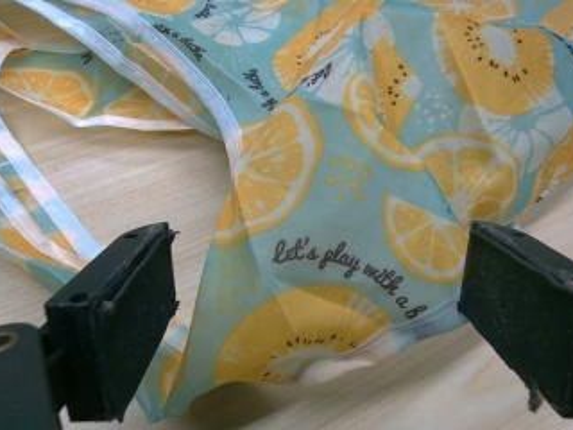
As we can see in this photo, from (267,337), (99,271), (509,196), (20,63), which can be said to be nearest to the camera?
(99,271)

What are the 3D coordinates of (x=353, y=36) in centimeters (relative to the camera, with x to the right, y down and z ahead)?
(2.0, -5.3, 11.4)

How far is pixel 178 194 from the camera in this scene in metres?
0.154

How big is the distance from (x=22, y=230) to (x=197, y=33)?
96 millimetres

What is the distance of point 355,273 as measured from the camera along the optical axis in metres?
0.097

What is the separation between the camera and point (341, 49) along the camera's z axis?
0.112 metres

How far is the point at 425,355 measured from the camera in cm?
12.8

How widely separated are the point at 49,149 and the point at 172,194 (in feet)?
0.180

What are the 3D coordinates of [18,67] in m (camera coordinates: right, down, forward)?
(-0.119, -0.066, 0.172)

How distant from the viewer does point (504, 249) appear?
0.247ft

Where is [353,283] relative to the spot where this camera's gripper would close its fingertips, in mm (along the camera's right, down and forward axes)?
(7, 10, -16)

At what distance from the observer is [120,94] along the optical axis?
6.69 inches

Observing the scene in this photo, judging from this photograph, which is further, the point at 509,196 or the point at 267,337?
the point at 509,196

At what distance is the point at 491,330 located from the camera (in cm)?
8.1

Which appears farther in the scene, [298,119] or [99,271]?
[298,119]

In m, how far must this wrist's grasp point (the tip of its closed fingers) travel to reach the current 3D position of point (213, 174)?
0.067

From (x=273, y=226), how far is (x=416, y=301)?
0.137 ft

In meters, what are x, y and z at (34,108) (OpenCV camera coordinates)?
(-0.109, -0.046, 0.169)

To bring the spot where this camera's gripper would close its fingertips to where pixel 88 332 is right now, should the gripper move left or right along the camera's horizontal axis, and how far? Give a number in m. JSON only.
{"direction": "left", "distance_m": 0.041}

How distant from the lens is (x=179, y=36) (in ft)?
0.475

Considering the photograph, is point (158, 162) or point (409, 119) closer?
point (409, 119)

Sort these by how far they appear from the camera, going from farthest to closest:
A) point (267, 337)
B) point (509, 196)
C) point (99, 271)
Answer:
1. point (509, 196)
2. point (267, 337)
3. point (99, 271)

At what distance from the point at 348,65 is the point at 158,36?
0.253 feet

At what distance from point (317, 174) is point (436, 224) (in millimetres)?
34

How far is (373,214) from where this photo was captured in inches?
3.88

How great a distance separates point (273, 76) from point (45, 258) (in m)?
0.100

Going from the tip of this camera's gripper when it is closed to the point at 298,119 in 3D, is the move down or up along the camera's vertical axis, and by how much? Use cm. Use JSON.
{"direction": "up", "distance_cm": 3.3}
